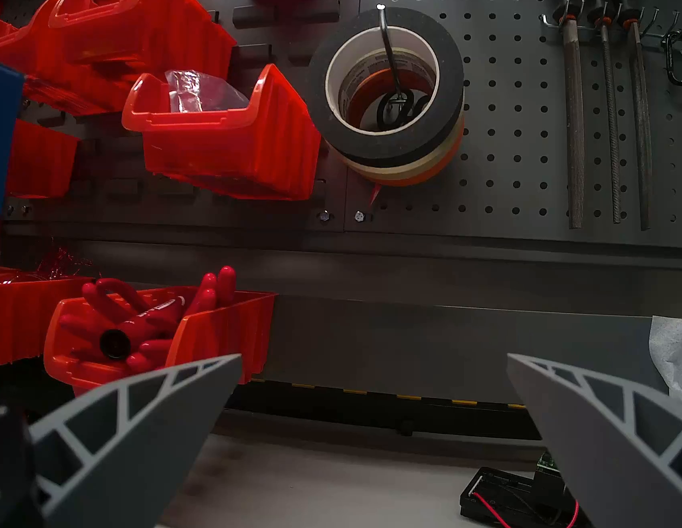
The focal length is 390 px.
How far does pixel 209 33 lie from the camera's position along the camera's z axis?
14.50 inches

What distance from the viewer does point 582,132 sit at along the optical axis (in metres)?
0.325

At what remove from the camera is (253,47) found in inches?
16.32

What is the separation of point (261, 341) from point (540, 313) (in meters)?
0.244

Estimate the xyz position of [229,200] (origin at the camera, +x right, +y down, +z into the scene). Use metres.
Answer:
(-0.120, -0.067, 0.419)

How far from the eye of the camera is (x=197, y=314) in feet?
0.785

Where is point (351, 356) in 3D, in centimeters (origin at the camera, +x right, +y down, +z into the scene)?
(0.8, 8.5, 35.6)

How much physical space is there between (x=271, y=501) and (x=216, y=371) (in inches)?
10.18

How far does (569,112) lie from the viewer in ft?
1.085

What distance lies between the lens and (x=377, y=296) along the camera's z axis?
39.0cm

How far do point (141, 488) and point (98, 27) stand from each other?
347 mm

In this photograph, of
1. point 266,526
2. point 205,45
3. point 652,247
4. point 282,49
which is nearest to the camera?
point 266,526

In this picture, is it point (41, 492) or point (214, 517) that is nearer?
point (41, 492)

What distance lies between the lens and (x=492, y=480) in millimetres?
298

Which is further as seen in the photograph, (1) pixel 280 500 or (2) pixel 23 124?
(2) pixel 23 124

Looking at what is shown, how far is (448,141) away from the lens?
0.280 m

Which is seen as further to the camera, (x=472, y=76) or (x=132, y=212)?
(x=132, y=212)

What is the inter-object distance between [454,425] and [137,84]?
0.450 meters

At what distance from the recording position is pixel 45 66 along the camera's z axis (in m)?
0.324

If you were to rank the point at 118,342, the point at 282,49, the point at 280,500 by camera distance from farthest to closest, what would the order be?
the point at 282,49 > the point at 280,500 > the point at 118,342

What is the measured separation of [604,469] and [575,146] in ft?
1.123

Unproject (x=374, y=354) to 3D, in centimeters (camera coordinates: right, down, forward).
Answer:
(2.9, 8.2, 35.1)

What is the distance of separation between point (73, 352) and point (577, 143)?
0.435 metres
